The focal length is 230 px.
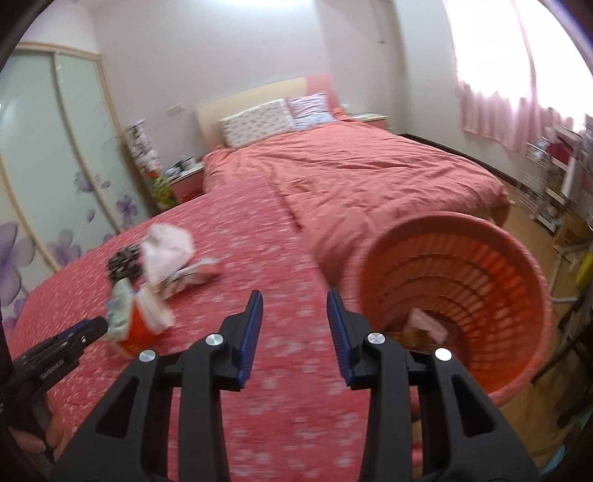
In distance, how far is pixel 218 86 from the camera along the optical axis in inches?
72.78

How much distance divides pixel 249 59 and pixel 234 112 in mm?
648

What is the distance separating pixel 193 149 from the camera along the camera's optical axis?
213.9 cm

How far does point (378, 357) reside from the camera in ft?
0.213

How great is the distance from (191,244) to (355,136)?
154.8cm

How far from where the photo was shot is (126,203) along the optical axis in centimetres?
169.7

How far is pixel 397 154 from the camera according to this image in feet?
3.729

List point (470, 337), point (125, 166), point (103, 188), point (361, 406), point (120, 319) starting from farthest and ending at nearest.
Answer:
point (125, 166) > point (103, 188) > point (470, 337) > point (120, 319) > point (361, 406)

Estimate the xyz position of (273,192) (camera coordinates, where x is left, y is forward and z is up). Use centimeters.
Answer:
(4.3, 44.2, 9.9)

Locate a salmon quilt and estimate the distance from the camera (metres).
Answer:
(371, 178), 0.946 metres

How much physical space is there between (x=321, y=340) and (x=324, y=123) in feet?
7.302

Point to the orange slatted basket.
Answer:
[526,267]

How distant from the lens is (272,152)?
1590 millimetres

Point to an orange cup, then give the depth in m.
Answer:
(139,328), 0.190 m

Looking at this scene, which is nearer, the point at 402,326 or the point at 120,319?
the point at 120,319

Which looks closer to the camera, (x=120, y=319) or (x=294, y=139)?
(x=120, y=319)

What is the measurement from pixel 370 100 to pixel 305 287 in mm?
2952

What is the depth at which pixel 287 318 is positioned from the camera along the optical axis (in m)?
0.213

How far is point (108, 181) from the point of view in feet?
4.712

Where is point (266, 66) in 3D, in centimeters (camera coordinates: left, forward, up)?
(30.2, 186.5, 185.7)
